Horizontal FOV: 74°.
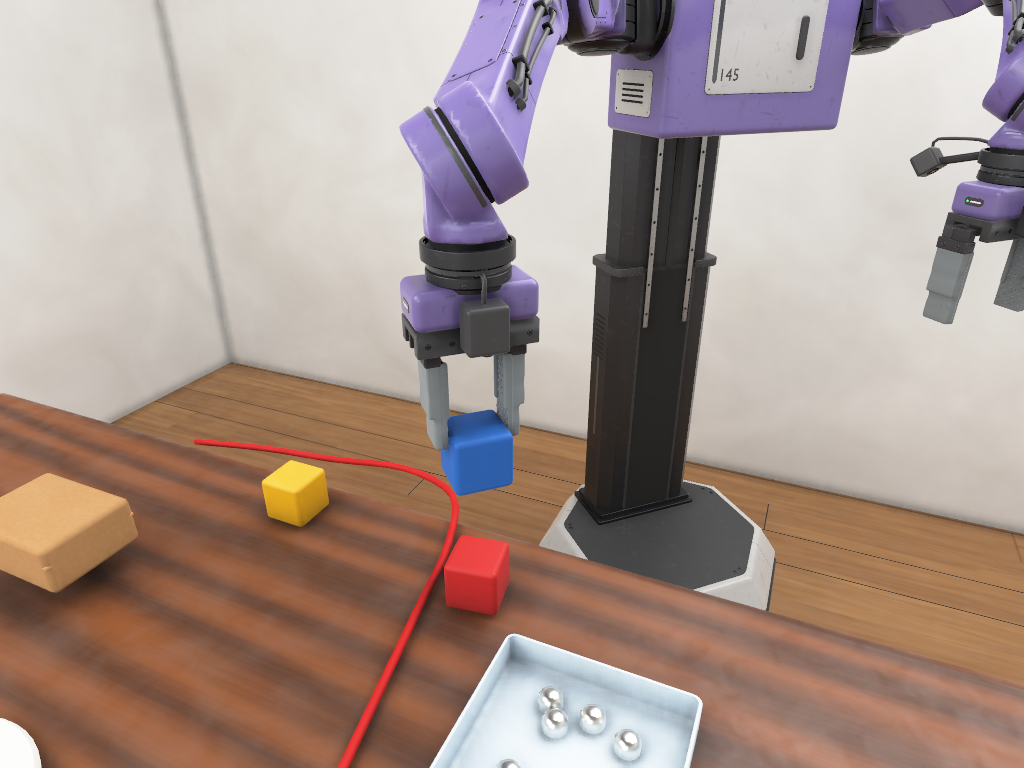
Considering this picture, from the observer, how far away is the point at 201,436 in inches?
93.34

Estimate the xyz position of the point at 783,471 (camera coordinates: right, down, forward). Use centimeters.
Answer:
(83.7, 27.0, 209.8)

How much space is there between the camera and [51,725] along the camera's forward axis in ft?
1.715

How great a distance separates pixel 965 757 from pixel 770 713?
0.135 metres

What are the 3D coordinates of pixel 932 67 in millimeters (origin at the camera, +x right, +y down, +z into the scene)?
(958, -721, 1550)

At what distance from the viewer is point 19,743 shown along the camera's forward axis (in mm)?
493

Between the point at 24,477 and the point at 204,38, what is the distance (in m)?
2.032

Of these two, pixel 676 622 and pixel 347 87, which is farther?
pixel 347 87

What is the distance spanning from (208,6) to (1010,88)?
2.422 m

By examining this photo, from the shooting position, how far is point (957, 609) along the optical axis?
64.08 inches

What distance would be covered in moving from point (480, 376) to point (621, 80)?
4.811 ft

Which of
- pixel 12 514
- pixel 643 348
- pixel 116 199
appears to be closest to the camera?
pixel 12 514

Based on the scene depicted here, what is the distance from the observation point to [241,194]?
8.326ft

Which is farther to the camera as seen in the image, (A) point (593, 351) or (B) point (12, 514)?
(A) point (593, 351)

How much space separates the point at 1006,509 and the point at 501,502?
55.13 inches

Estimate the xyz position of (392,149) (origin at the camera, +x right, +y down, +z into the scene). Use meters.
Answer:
(-0.387, -0.759, 2.202)

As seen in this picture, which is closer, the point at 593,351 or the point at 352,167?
the point at 593,351

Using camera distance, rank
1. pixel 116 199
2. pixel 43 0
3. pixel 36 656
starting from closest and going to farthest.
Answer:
pixel 36 656 < pixel 43 0 < pixel 116 199

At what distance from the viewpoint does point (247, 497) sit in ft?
2.589

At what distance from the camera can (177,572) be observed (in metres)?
0.676

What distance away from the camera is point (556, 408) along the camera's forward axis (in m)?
2.347

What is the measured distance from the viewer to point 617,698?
539 mm

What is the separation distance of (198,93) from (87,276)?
75.7cm
